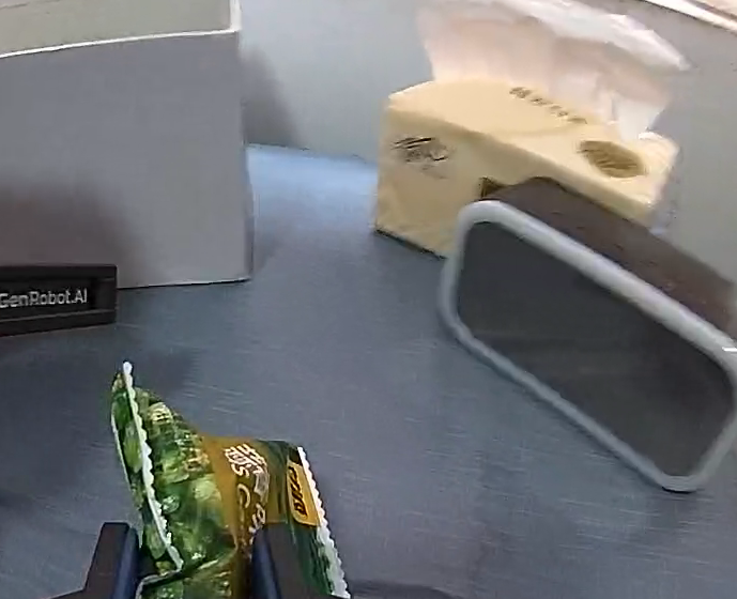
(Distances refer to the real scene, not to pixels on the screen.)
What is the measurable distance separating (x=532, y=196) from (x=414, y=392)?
92 mm

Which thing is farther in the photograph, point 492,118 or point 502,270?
point 492,118

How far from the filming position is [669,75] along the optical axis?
0.263 metres

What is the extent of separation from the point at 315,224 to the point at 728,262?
1.237 feet

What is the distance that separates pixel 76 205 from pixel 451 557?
0.205 m

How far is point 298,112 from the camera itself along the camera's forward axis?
0.506 m

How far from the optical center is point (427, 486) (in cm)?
22.7

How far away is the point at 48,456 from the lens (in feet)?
0.697

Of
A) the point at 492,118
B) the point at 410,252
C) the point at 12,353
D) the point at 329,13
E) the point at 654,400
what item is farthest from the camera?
the point at 329,13

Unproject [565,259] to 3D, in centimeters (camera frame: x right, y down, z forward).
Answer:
(7.3, -1.6, 23.6)

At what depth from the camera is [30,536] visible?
7.29 inches

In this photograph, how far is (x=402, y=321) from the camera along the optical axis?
0.295 metres

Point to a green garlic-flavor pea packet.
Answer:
(201, 536)

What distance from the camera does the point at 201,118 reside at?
25.1 centimetres

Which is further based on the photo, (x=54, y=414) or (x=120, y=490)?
(x=54, y=414)

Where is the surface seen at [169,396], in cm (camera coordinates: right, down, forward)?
(-7.6, 3.7, 24.4)

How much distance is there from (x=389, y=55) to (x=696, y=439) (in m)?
0.353

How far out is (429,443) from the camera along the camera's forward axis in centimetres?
24.2
